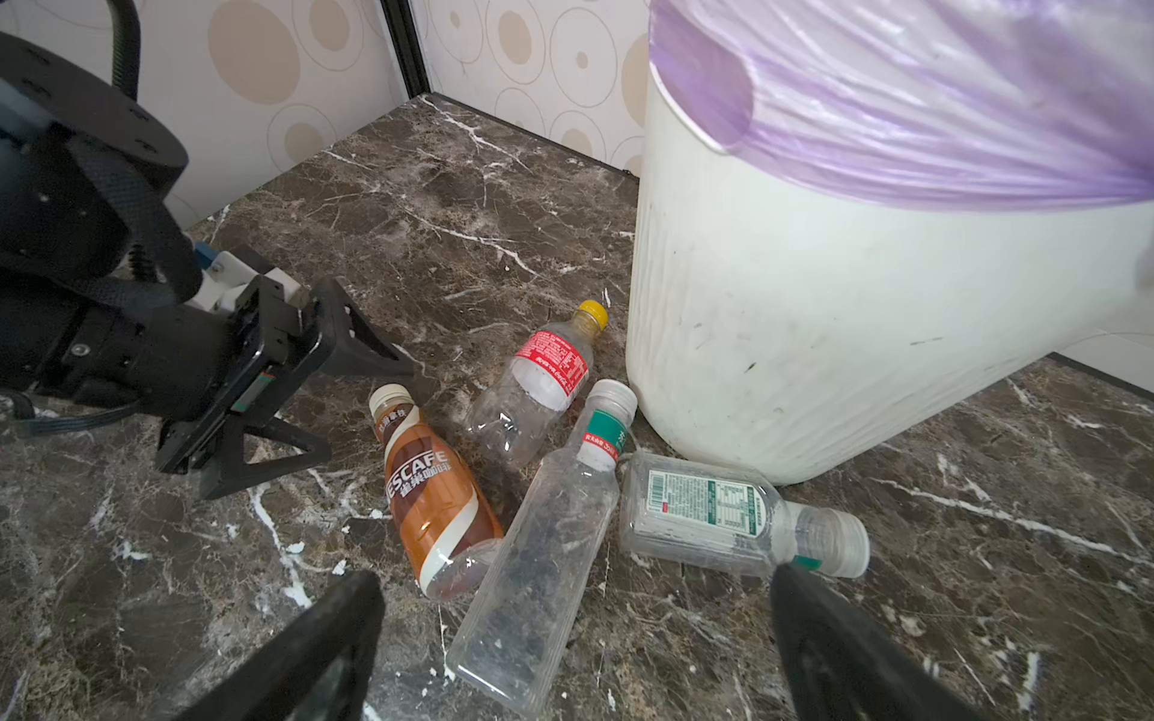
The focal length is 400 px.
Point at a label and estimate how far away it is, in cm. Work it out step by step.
Position in the image: (715, 501)
Edges: (648, 485), (765, 514)
Size in pixels = sqrt((765 - 648)**2 + (514 - 485)**2) = 121 px
Actual size ~ 7.7 cm
Distance = focal length * actual size / size in pixels = 400 * 7.7 / 121 = 25.5 cm
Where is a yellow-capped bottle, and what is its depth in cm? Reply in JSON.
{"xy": [514, 411], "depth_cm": 29.7}
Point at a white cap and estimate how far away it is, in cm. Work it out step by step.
Position in the image: (606, 389)
Edges: (595, 384), (635, 411)
Size in pixels = sqrt((635 - 595)**2 + (411 - 384)**2) = 48 px
Actual size ~ 3.8 cm
Distance = focal length * actual size / size in pixels = 400 * 3.8 / 48 = 31.7 cm
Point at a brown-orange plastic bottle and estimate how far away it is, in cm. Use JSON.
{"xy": [446, 521], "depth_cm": 25.2}
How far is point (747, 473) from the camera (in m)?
0.28
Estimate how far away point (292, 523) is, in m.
0.31
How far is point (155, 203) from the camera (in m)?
0.15
